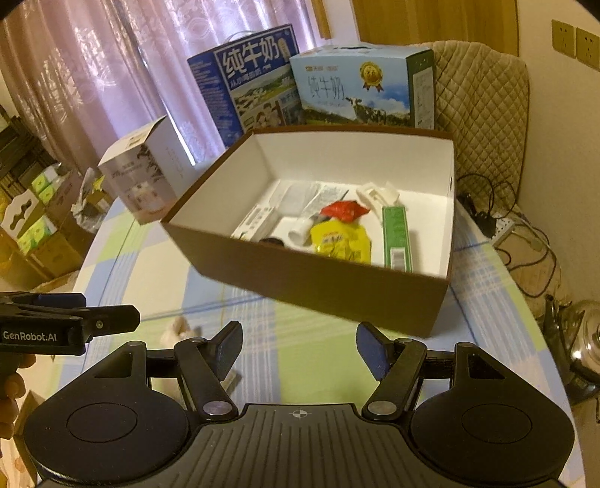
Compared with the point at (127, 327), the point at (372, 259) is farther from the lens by 0.197 metres.
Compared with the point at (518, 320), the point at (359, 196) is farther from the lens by 0.172 metres.
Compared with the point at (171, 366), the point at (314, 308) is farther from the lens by 0.249 metres.
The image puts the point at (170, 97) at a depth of 1.193 metres.
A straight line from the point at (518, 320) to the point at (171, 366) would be 0.346 metres long.
